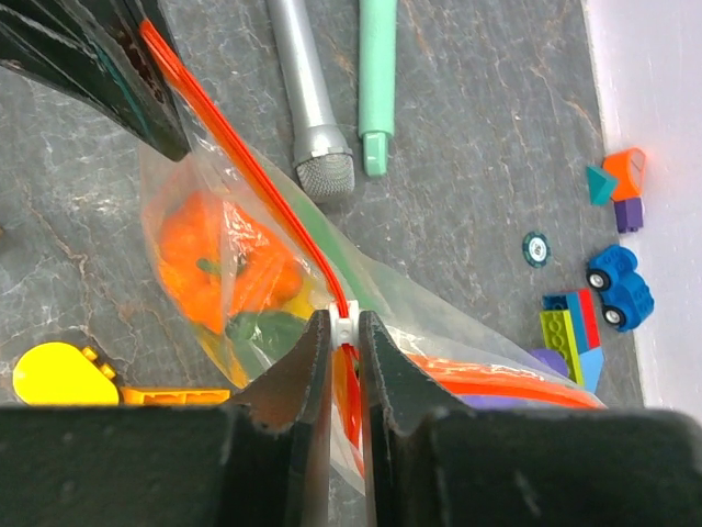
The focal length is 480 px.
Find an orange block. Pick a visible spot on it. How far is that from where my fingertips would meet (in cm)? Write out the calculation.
Where the fingertips would meet: pixel (346, 318), depth ≈ 15.0 cm
Orange block: pixel (623, 164), depth ≈ 57.1 cm
Forward = object depth - fingertip depth = 57.1 - 15.0 = 42.1 cm
Right of the fingertips ≈ 33.1 cm
Down from the fingertips ≈ -13.9 cm
Straight-line distance = √(forward² + right² + down²) = √(42.1² + 33.1² + (-13.9)²) = 55.3 cm
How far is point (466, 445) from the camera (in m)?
0.03
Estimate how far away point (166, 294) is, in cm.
34.2
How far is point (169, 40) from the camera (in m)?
0.12
